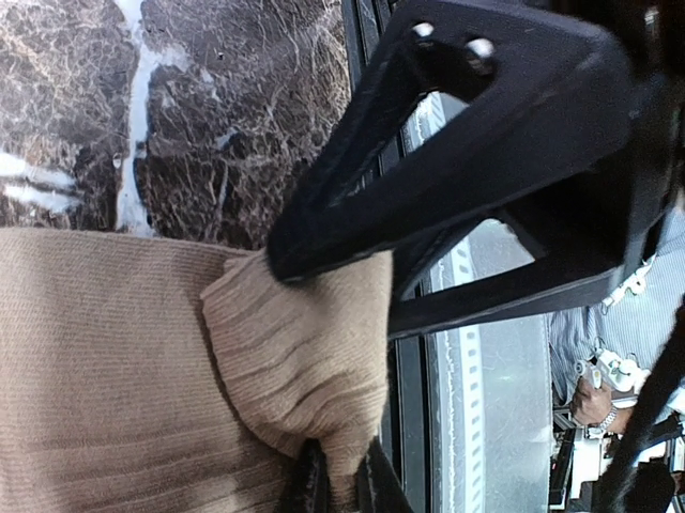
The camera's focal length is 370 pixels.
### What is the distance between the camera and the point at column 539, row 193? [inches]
4.0 in, roughly.

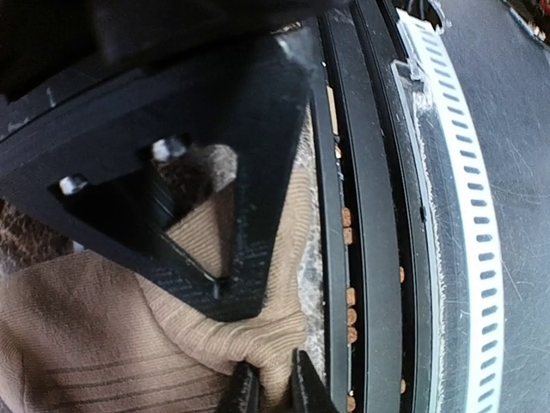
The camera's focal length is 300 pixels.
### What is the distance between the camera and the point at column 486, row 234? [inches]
5.7 in, roughly.

